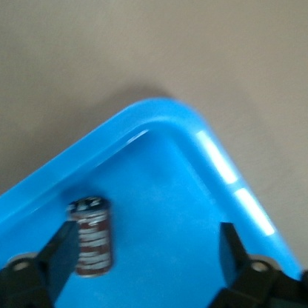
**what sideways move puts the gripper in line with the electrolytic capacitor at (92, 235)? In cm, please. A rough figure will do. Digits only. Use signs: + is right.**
-4

